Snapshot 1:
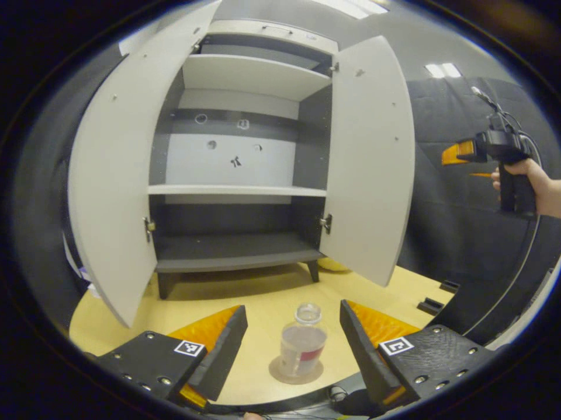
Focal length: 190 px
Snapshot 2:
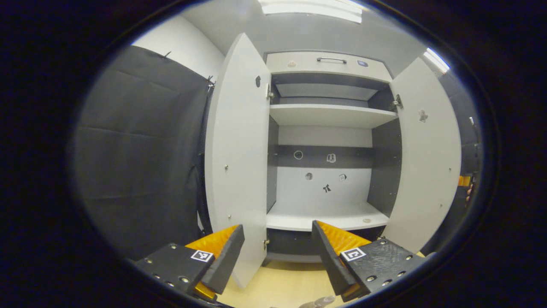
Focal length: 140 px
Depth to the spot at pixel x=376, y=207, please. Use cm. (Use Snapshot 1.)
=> The picture puts the spot at pixel x=376, y=207 at a depth of 35.5 cm.
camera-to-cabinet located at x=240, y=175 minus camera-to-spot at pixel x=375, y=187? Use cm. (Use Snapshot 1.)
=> Compared with the spot at pixel x=375, y=187, the cabinet located at x=240, y=175 is farther from the lens by 34.3 cm.
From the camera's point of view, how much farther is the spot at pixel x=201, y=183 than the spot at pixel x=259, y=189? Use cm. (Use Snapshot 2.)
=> The depth gap between the spot at pixel x=259, y=189 and the farther spot at pixel x=201, y=183 is 56.9 cm.
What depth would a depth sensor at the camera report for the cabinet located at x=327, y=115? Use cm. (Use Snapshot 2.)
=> The picture puts the cabinet located at x=327, y=115 at a depth of 48.9 cm.
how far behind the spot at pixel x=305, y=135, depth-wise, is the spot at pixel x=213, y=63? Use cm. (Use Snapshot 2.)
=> The distance from the camera to the spot at pixel x=213, y=63 exceeds that to the spot at pixel x=305, y=135 by 69.1 cm.
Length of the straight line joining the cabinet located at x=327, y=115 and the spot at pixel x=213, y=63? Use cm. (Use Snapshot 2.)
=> The direct distance between the cabinet located at x=327, y=115 and the spot at pixel x=213, y=63 works out to 190.4 cm.
